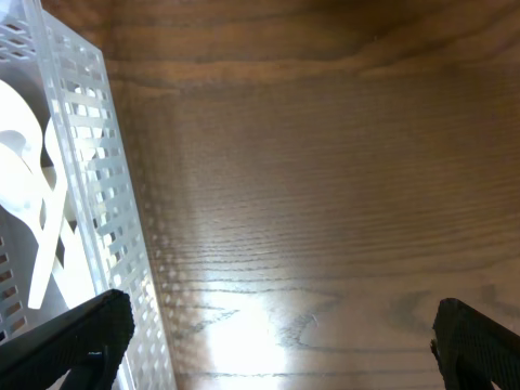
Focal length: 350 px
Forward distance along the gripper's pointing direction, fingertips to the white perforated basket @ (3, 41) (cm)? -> 16.7
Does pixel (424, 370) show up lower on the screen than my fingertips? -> yes
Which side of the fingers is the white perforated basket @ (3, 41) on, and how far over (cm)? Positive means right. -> -17.6
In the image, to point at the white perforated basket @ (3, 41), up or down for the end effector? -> up
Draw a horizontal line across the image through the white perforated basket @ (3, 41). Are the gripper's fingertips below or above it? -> below
